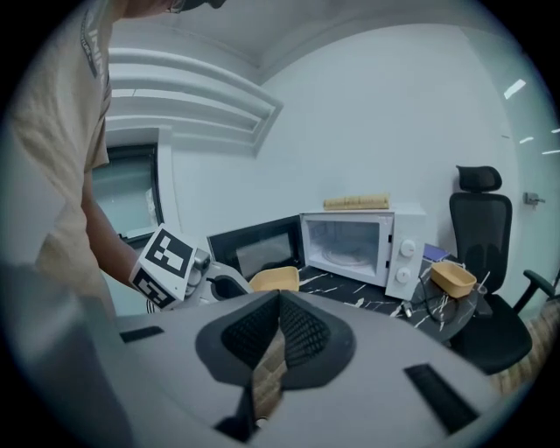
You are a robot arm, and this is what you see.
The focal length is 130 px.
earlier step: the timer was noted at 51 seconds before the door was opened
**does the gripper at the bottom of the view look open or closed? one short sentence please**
the gripper looks closed, with its fingers brought together.

**i need the depth for the container at (275, 278)
I need it in inches. A rough figure will do.**
14 in

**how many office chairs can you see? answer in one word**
one

**Pixel (288, 101) is how far from the container at (275, 278) in inches? A rough figure will do.**
58 in

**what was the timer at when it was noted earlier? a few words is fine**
51 seconds

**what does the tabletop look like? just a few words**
black with white marble-like streaks

